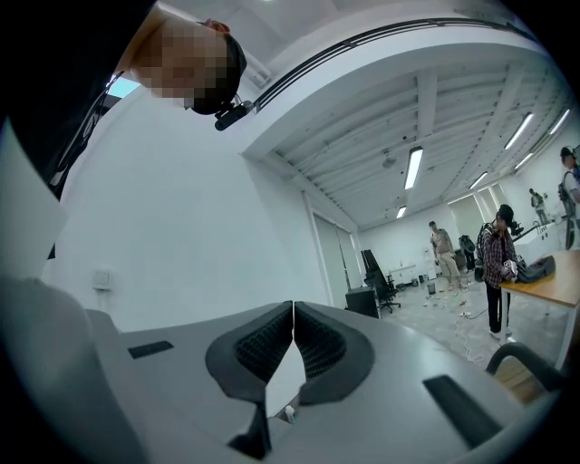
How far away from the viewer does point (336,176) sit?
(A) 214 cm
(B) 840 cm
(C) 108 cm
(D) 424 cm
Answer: (A)
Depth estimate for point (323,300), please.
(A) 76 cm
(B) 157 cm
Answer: (B)
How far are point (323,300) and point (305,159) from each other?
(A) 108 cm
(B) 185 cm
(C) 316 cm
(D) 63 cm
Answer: (B)
